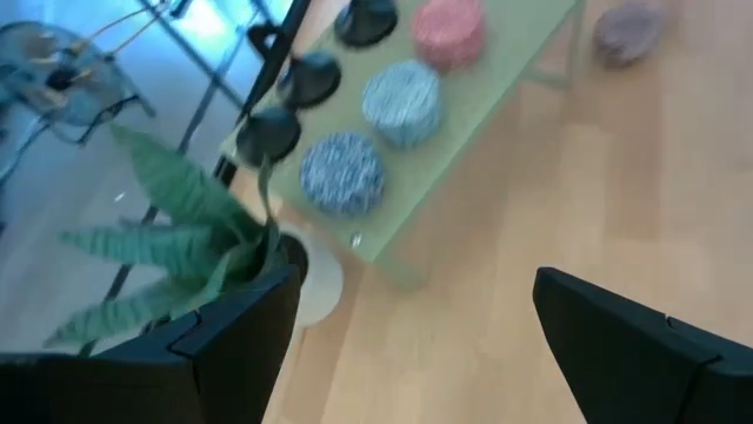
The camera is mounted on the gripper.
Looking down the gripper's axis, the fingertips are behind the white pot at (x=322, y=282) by 24.7 cm.
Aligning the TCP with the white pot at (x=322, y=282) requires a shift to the left.
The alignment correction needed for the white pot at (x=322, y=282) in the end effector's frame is 7.0 cm left and 14.2 cm down.
